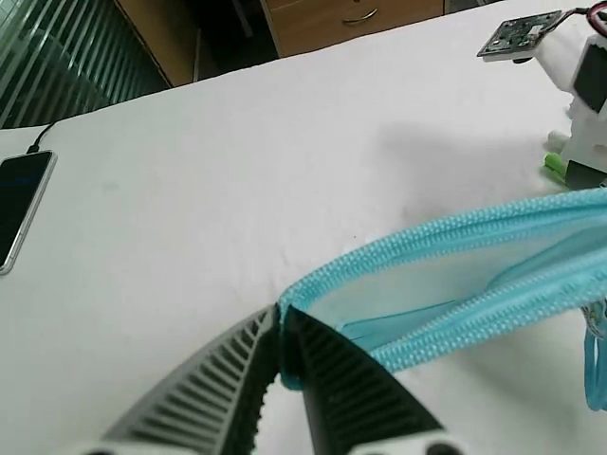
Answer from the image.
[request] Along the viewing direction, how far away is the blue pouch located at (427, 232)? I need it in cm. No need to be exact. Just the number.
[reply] 15
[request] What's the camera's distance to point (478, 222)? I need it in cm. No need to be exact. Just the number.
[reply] 15
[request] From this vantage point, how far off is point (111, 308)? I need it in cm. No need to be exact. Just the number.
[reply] 40
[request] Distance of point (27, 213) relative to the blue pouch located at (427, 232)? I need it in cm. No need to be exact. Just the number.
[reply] 50
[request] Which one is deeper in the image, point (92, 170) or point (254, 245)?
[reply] point (92, 170)
